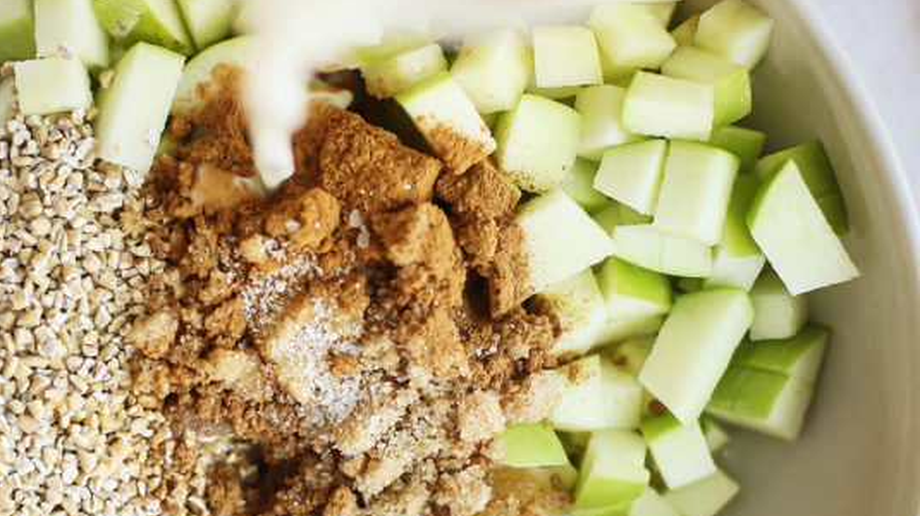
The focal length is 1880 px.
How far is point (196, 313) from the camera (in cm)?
31.8
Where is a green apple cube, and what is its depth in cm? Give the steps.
Pixel: (695, 348)
Endpoints: (664, 406), (729, 289)
Apparent span = sqrt((729 - 664)^2 + (406 - 289)^2) = 134 px
Physical span: about 2.3 cm
Depth = focal length * physical span / apparent span = 1880 * 2.3 / 134 = 32.3 cm
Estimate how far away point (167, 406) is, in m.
0.323
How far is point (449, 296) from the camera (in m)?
0.315
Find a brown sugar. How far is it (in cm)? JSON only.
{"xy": [332, 363], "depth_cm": 31.9}
